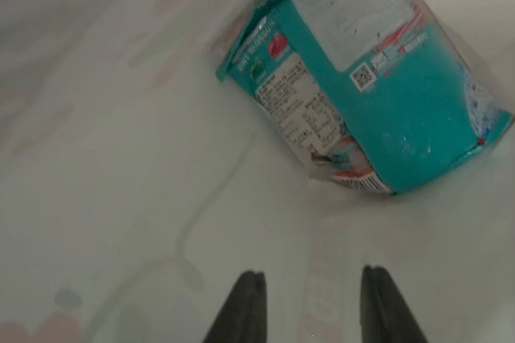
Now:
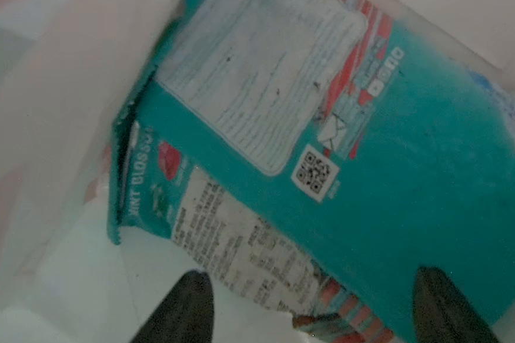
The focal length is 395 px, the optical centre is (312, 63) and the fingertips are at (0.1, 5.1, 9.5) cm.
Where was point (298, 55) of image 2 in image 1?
[373, 16]
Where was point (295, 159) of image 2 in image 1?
[355, 67]
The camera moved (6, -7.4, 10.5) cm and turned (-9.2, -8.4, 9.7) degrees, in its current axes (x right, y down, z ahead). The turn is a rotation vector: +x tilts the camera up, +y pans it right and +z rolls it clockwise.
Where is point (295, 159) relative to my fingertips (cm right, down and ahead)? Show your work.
Match in image 1: (355, 67)
Lens distortion: small
Without the rotation = (355, 67) rotated by (9.2, 8.4, -9.7) degrees = (410, -10)
Parallax in y = -10 - 159 = -169 px
Pixels from centre = -10 - 63 = -73 px
Depth = (focal length * move down - pixels from centre * move ahead) / parallax = (395 * (-7.4) - (-73) * 10.5) / (-169) = (-2923 - (-766.5)) / (-169) = -2156.5 / (-169) = 12.8 cm
Right of the camera: about -0.5 cm
Down from the camera: about 2.9 cm
Offset = (right, down, depth) - fingertips = (-0.5, 2.9, 12.8) - (0.1, 5.1, 9.5) = (-0.6, -2.2, 3.3) cm
Would the fingertips close on that exact spot? no
